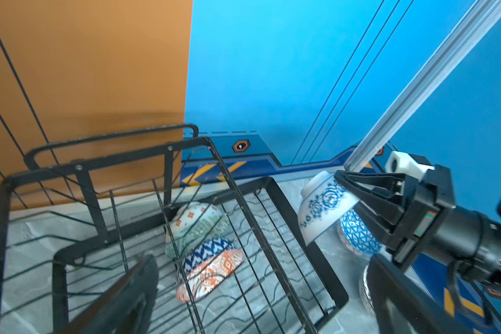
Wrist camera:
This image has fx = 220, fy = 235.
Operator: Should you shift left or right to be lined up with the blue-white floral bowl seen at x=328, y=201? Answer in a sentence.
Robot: The side of the gripper that the blue-white floral bowl seen at x=328, y=201 is on is the right.
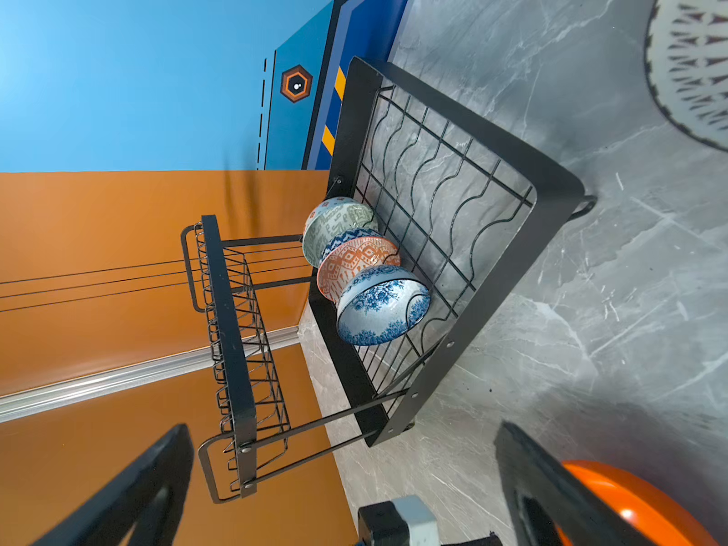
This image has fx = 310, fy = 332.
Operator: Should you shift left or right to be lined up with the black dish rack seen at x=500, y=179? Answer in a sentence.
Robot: The side of the gripper that the black dish rack seen at x=500, y=179 is on is the right.
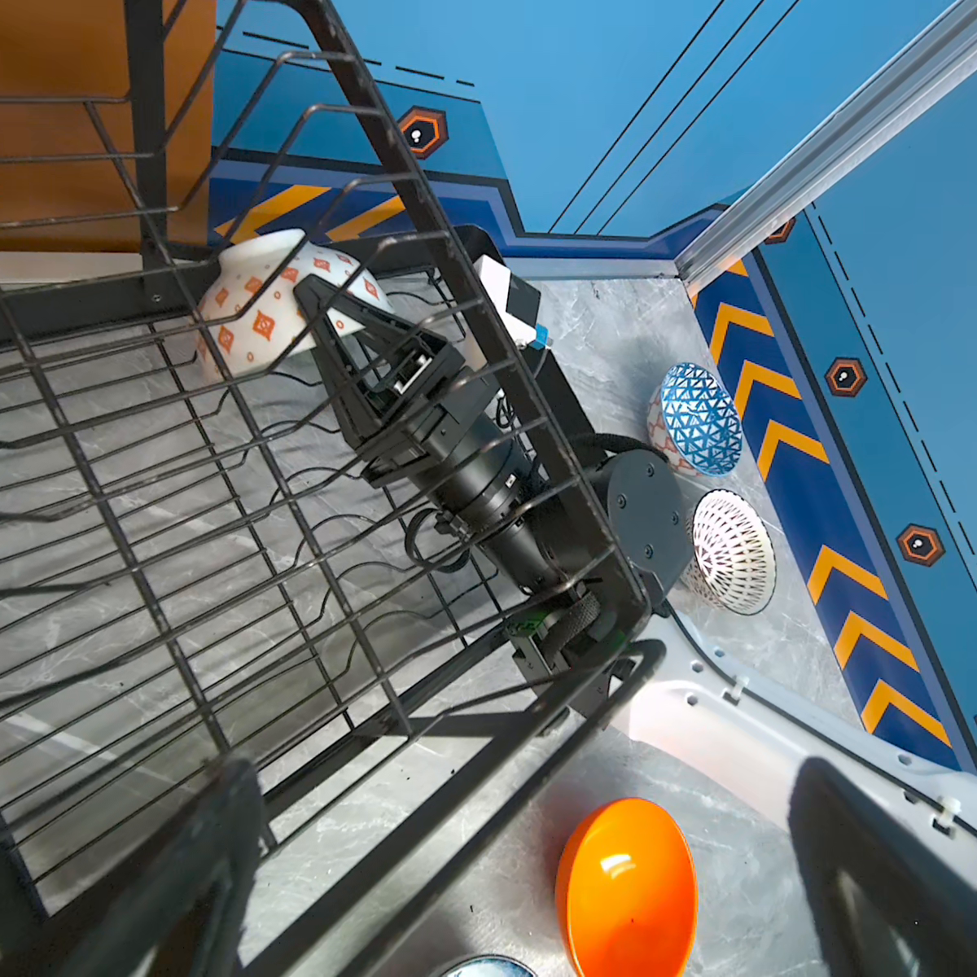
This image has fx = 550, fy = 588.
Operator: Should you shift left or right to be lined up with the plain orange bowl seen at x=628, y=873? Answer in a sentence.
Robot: The side of the gripper that the plain orange bowl seen at x=628, y=873 is on is the right.
